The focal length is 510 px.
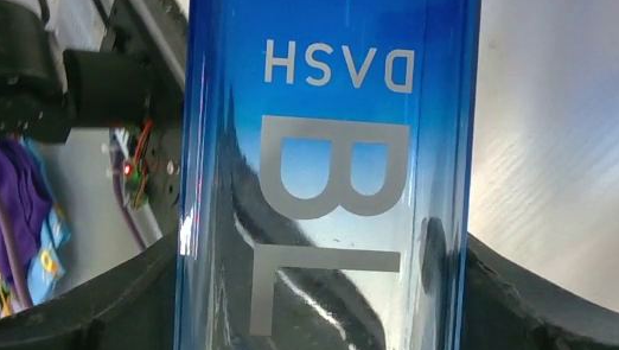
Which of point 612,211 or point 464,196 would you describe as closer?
point 464,196

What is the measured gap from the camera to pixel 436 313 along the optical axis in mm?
100

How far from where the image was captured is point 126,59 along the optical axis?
399 mm

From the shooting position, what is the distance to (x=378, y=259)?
0.324ft

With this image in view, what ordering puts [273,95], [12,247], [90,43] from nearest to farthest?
[273,95] → [90,43] → [12,247]

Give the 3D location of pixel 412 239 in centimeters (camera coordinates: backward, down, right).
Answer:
(-9.9, 1.2, 2.0)

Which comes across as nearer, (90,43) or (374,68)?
(374,68)

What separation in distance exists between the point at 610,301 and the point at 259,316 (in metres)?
0.14

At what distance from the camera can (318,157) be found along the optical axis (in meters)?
0.10

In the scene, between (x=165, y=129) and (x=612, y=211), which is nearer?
(x=612, y=211)

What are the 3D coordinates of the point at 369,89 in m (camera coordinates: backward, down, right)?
(-0.099, -0.017, 0.012)

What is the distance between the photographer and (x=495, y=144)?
0.21 metres

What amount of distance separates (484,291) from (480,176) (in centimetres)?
12.6

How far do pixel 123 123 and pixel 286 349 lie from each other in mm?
346

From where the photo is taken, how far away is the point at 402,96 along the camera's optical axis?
9.9 centimetres

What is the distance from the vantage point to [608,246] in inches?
6.96

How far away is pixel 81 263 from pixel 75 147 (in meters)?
0.13

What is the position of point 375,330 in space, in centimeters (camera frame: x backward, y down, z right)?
(-9.9, 3.0, 1.3)

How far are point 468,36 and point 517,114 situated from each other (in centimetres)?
11.0

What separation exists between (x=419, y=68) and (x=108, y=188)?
0.47 metres

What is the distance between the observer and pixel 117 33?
1.479 feet

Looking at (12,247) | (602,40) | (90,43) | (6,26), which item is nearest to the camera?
(602,40)

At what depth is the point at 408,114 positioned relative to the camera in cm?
9.9
